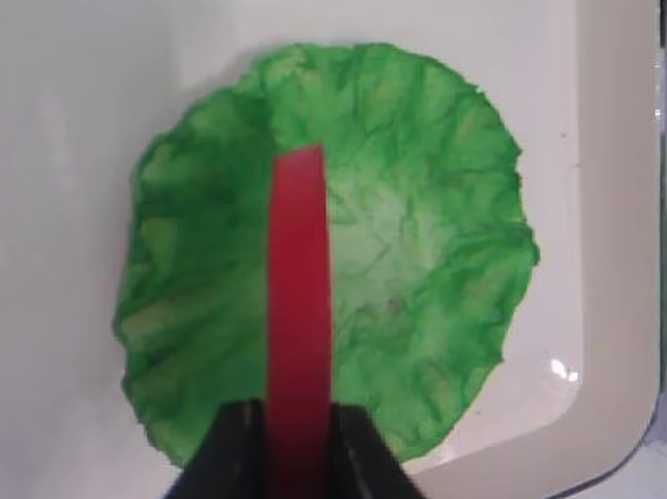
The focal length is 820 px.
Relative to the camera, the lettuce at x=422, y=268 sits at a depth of 8.8 inches.
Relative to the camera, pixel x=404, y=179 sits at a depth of 8.5 inches.
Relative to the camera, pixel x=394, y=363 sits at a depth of 9.0 inches.
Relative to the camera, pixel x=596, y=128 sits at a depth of 10.3 inches.
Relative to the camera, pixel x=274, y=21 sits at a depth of 8.4 inches.
